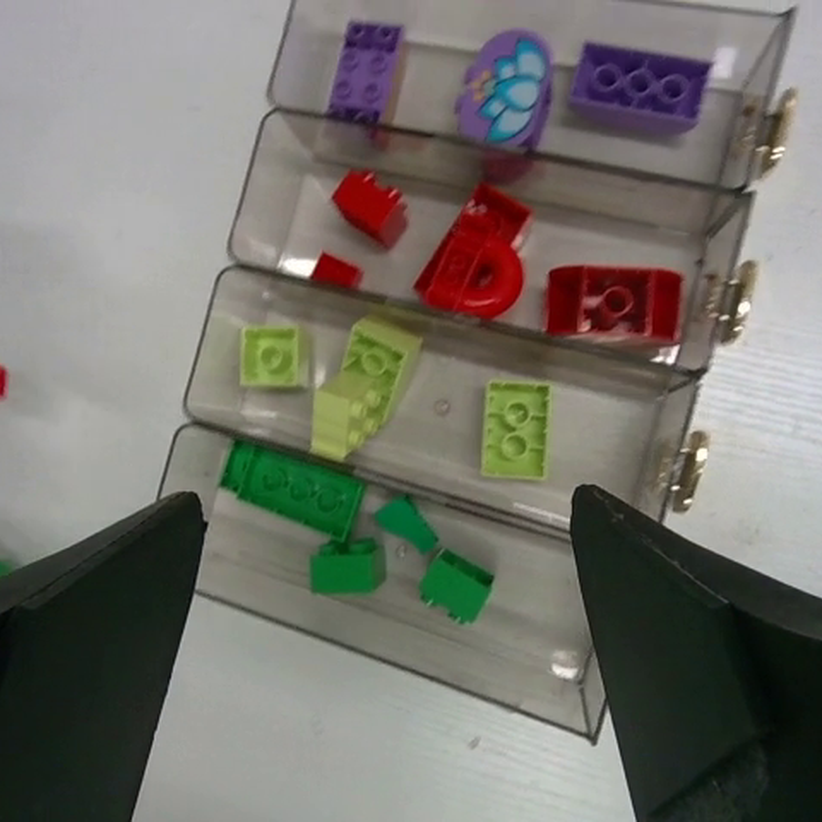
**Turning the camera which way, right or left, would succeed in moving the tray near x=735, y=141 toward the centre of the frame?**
right

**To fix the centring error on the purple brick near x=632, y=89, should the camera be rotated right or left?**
right

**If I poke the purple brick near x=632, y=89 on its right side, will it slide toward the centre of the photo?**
yes

